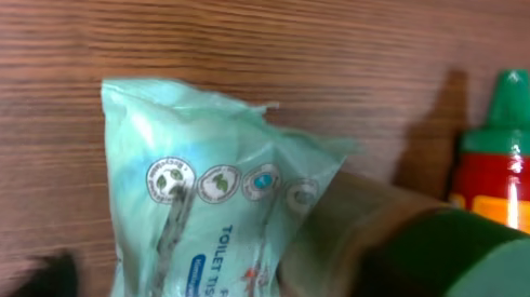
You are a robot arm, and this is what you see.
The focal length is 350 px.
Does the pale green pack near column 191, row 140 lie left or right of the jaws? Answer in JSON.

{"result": "left"}

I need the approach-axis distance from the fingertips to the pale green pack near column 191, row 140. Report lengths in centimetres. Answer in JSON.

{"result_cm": 3.6}

